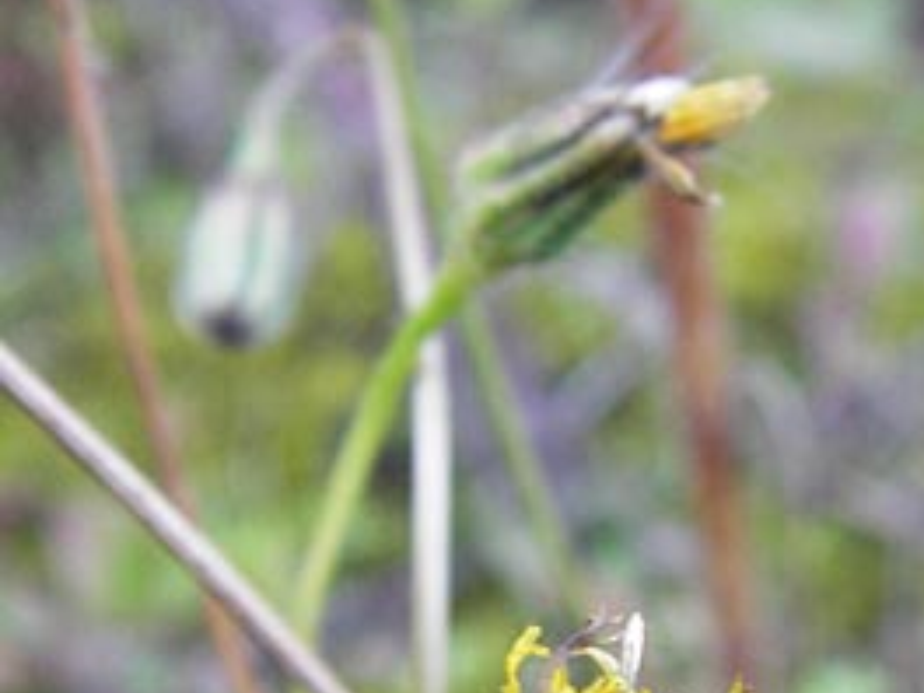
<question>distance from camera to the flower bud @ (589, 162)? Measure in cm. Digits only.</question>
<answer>10.5</answer>
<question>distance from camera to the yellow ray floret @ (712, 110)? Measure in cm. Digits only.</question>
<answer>10.2</answer>
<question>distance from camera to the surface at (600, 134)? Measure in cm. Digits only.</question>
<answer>10.5</answer>
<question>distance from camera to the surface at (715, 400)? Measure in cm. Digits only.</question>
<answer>14.3</answer>
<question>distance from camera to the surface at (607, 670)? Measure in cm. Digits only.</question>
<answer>9.1</answer>
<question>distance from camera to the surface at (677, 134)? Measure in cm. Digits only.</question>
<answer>10.3</answer>
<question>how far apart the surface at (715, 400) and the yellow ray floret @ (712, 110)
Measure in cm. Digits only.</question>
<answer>4.1</answer>
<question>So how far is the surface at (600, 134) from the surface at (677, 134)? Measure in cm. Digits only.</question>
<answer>0.3</answer>
